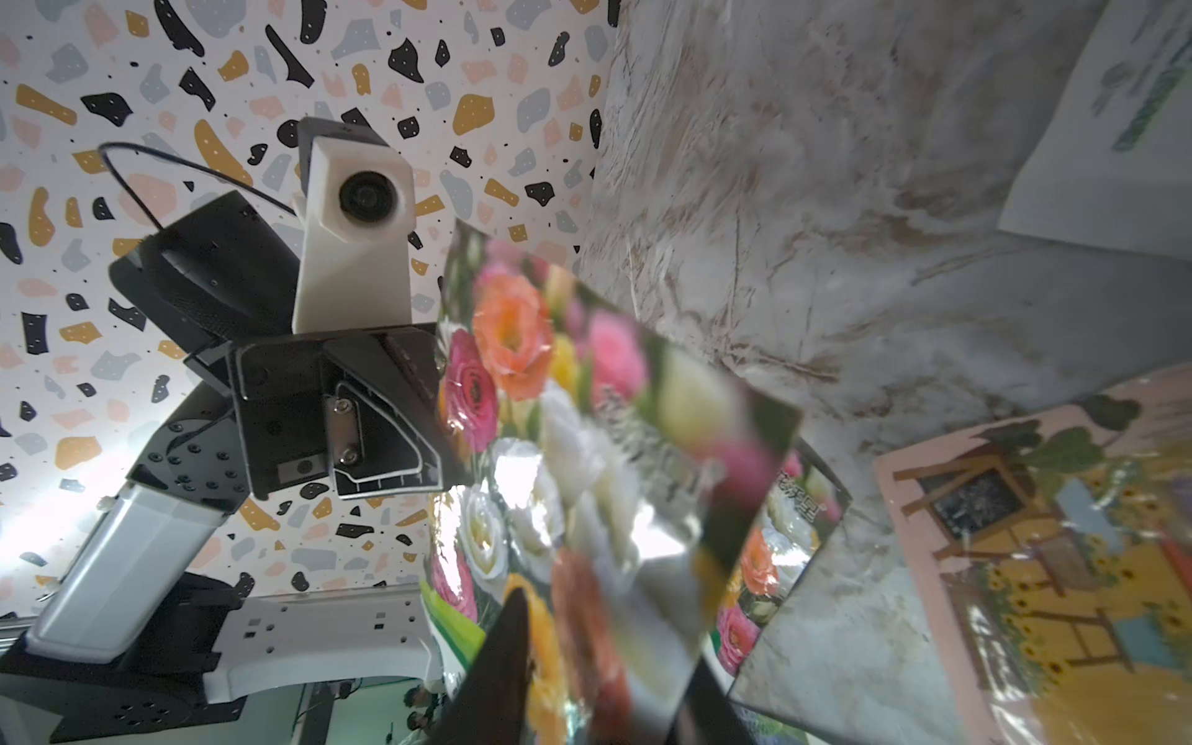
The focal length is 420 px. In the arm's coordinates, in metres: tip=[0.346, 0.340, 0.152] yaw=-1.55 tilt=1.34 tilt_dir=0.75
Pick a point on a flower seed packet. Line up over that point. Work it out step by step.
Flower seed packet: at (1040, 510)
Spot straight below the gripper: (969, 589)
Gap right in the picture: about 0.024 m
Gap up in the picture: about 0.021 m
Picture right, in the arm's axes = (cos(yaw), sin(yaw)) = (cos(-1.55), sin(-1.55)) = (0.021, -1.000)
Picture up, in the arm's axes = (-sin(yaw), cos(yaw)) = (1.000, 0.021)
Move = gap right * picture right + gap up * picture up = 0.024 * (0.021, -1.000) + 0.021 * (1.000, 0.021) = (0.022, -0.024) m
Goal = tip + move = (0.346, 0.340) + (0.022, -0.024) = (0.368, 0.316) m
Length of the move = sqrt(0.022^2 + (-0.024)^2) = 0.033 m
Lined up to begin with (within 0.02 m)? 0.033 >= 0.02, so no
